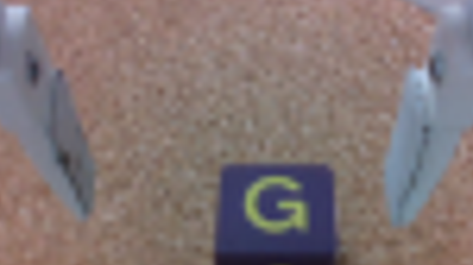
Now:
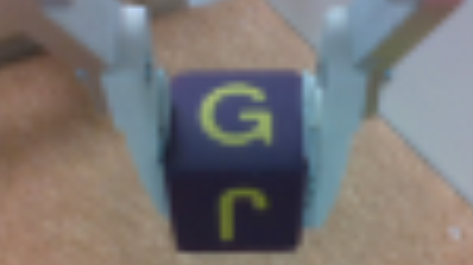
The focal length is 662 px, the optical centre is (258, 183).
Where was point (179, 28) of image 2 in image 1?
out of view
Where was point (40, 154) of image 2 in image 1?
out of view
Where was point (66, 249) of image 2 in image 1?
out of view
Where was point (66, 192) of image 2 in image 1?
out of view
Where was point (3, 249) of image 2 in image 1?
out of view
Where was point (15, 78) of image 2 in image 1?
out of view
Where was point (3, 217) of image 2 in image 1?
out of view
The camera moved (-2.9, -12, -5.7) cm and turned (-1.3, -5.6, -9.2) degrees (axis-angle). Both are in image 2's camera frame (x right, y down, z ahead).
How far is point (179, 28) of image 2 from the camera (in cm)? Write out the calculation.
Same point in image 1: out of view, so can't triangulate
Depth: about 48.3 cm
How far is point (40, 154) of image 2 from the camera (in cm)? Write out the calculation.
Same point in image 1: out of view, so can't triangulate
Depth: about 40.7 cm
